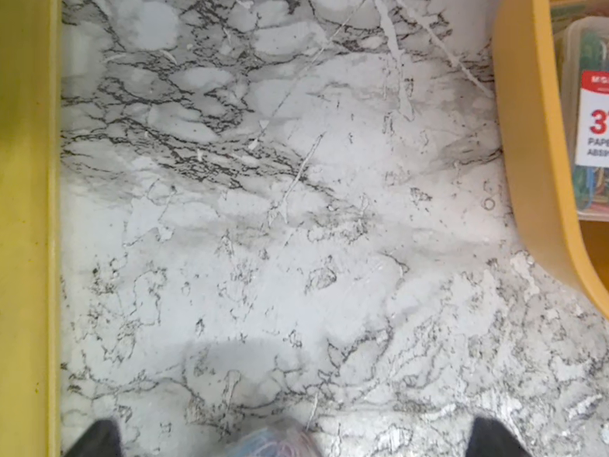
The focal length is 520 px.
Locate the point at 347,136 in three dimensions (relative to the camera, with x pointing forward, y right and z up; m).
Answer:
(0.229, 0.019, 0.039)

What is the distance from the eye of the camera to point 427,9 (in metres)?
0.225

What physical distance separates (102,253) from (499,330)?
178mm

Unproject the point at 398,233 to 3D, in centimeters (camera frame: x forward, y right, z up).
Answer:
(23.6, 4.1, -0.1)

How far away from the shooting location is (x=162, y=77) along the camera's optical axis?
21.9 centimetres

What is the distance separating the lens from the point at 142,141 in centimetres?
22.1

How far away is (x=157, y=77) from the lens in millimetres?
219

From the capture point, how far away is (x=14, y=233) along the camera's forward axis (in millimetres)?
218

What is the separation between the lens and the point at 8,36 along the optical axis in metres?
0.207

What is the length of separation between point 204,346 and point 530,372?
0.145 m

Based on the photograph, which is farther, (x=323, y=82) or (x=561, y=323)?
(x=561, y=323)

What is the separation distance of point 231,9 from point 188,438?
0.176 metres

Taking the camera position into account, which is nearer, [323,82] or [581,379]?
[323,82]

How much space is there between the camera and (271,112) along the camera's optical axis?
0.225 meters

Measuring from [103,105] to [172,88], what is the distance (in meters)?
0.031

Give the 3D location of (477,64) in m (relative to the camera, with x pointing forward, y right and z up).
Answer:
(0.230, 0.078, 0.070)

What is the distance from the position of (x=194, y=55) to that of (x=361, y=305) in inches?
4.98

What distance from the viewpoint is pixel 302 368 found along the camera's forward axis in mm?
240

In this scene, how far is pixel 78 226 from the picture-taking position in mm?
223

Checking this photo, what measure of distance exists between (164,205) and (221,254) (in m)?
0.032

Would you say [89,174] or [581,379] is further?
[581,379]
